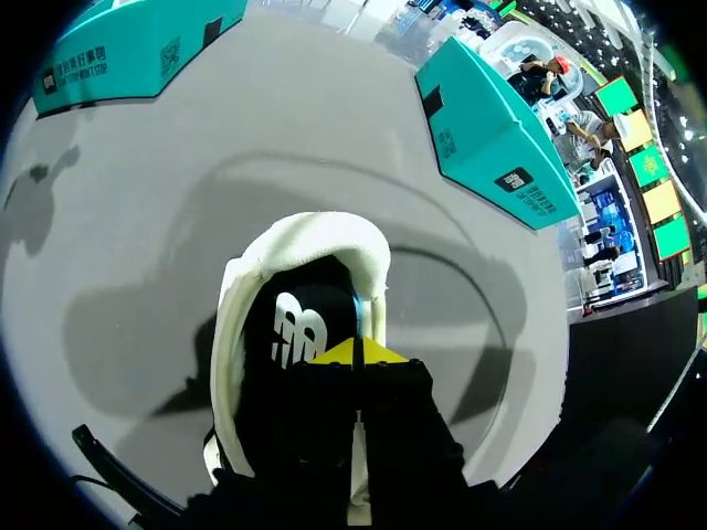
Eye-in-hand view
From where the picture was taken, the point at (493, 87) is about 21.3 cm away.
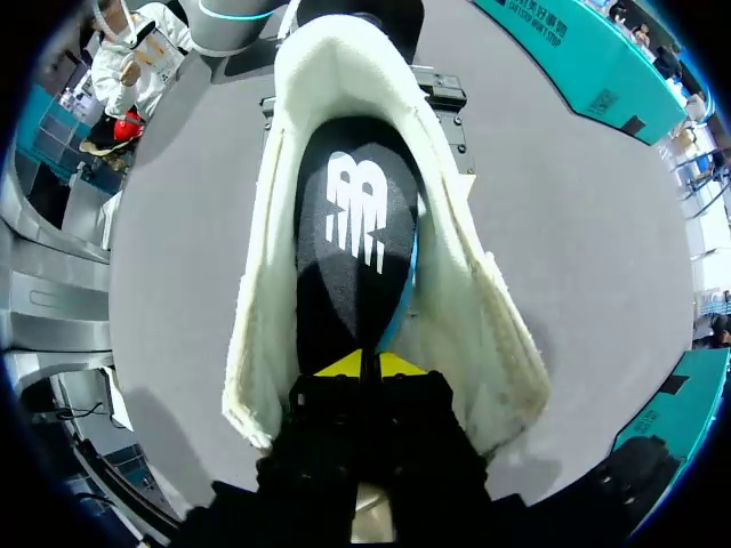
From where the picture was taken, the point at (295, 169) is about 8.9 cm away.
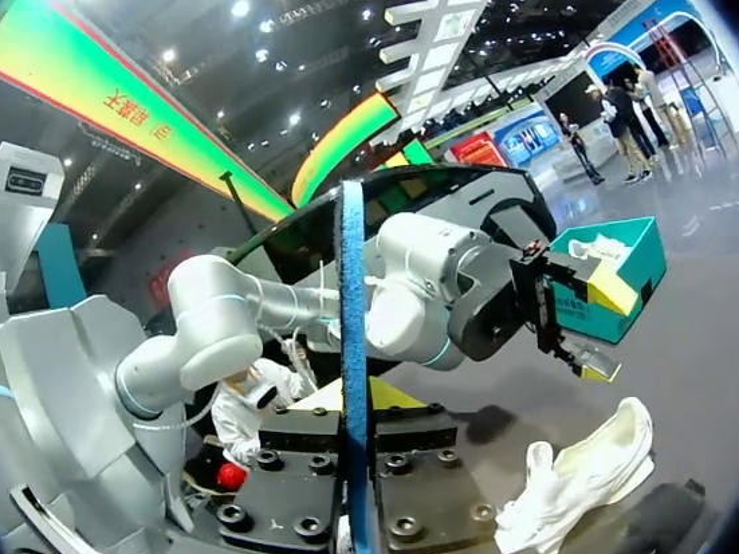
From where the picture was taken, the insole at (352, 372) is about 8.3 cm away.
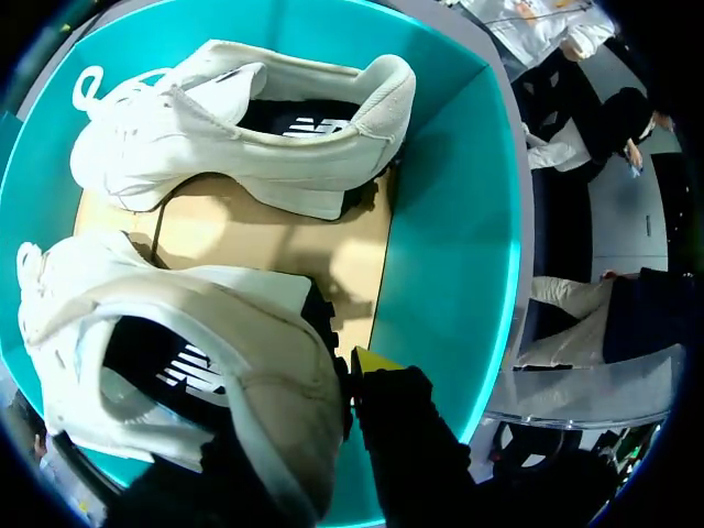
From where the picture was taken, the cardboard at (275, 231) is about 18.8 cm away.
